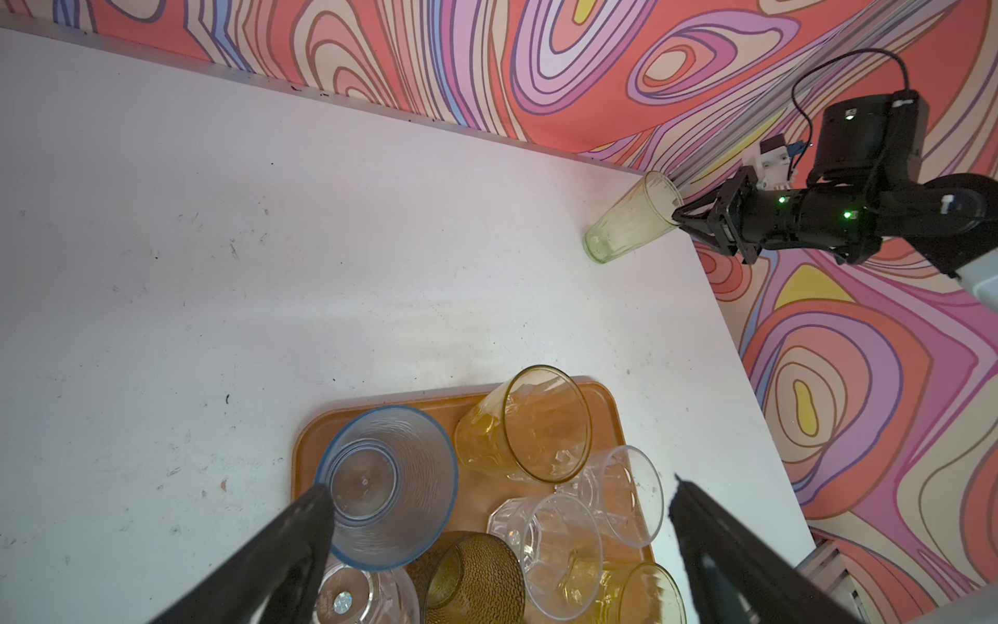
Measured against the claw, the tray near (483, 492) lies left.
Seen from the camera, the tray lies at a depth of 14.4 inches.
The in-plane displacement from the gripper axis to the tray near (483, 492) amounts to 0.6 inches to the left and 9.4 inches down.
